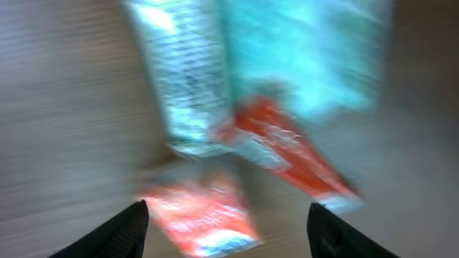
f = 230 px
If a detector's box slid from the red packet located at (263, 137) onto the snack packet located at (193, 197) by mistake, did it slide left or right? Left
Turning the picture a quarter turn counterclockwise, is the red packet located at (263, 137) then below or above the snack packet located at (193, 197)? Above
